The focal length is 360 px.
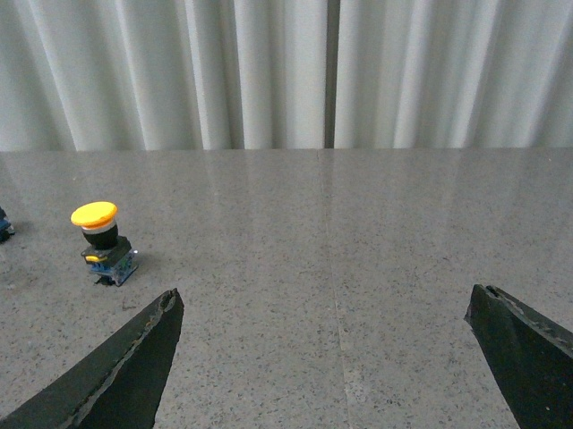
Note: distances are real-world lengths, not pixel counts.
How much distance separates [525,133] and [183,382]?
74.8 cm

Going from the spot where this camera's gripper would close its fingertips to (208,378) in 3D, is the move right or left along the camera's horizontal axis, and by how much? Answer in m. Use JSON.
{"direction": "left", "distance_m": 0.065}

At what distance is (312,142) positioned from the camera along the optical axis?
70.2 centimetres

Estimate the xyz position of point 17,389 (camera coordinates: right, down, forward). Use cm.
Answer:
(-19.3, 12.2, 25.3)

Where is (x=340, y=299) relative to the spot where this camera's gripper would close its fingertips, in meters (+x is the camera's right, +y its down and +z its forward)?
(0.041, 0.052, 0.226)

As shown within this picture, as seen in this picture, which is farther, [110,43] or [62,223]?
[110,43]

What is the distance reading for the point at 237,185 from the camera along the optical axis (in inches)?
21.67

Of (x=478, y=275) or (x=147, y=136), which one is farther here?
(x=147, y=136)

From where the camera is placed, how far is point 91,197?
520mm

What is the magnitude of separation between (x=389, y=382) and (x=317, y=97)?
1.725 feet

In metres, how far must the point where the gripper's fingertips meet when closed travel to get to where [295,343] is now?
0.199

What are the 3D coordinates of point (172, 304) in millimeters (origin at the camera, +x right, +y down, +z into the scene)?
(-30, 22, 92)

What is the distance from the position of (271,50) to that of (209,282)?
1.515ft

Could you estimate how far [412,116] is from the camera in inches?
26.45

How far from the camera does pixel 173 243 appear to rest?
411 millimetres

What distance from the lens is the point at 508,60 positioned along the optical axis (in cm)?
64.0

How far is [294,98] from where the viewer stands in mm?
669

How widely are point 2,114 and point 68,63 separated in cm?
18.0

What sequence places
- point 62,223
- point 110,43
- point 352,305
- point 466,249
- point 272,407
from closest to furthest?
point 272,407, point 352,305, point 466,249, point 62,223, point 110,43

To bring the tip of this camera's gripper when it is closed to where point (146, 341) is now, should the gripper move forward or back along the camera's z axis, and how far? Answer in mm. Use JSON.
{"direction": "back", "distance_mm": 22}

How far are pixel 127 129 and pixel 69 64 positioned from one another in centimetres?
14.8

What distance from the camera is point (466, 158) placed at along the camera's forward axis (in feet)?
2.100

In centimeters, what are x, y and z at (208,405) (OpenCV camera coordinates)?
(-5.4, 12.7, 24.1)

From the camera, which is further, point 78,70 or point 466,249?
point 78,70

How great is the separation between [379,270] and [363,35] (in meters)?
0.439

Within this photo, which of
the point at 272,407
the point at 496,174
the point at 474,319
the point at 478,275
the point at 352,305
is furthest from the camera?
the point at 496,174

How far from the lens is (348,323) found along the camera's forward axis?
302mm
